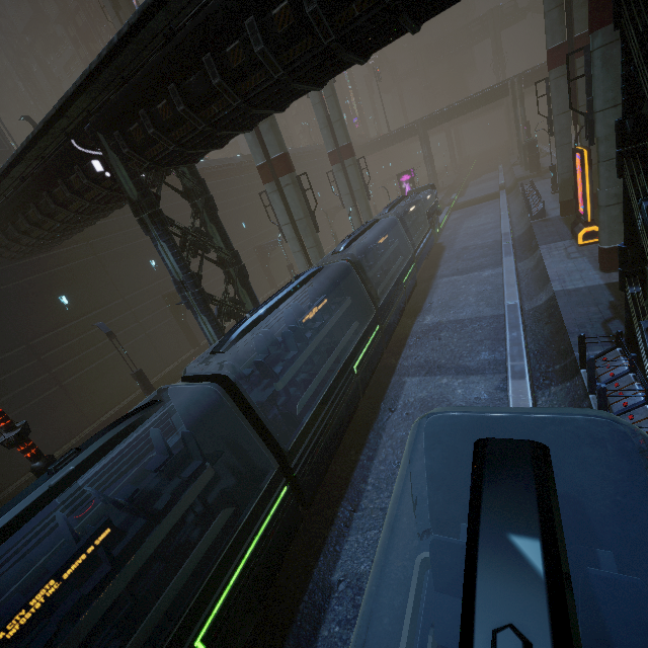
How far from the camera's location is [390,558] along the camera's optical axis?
8.27 meters

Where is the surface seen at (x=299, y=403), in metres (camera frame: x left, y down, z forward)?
(0.72, 2.31, 9.41)

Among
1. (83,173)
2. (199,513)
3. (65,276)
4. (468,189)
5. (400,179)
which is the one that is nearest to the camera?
(199,513)

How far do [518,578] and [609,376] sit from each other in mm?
9682

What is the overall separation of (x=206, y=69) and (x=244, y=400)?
7847mm

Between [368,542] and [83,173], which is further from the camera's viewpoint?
[83,173]

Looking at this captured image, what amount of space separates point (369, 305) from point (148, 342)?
57.8ft

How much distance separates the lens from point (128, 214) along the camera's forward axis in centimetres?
2370

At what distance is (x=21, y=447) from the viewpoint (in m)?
8.42

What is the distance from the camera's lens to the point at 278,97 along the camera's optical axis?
8648mm

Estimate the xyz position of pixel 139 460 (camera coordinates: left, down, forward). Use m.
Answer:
(8.30, 6.11, 14.55)

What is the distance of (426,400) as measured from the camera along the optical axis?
12969 mm

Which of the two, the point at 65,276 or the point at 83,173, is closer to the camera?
the point at 83,173

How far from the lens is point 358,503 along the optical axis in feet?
32.7

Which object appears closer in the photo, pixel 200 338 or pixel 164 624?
pixel 164 624

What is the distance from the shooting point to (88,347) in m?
20.4

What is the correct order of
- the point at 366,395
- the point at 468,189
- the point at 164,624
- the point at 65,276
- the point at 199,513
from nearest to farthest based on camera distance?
the point at 164,624
the point at 199,513
the point at 366,395
the point at 65,276
the point at 468,189

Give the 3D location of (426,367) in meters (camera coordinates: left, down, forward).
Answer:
(-4.74, 1.98, 14.95)

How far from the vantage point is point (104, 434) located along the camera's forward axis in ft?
19.6

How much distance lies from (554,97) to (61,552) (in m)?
30.0

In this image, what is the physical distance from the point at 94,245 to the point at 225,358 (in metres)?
15.2

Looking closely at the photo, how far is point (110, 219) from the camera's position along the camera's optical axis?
22516 millimetres

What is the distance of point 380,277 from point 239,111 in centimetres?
1424
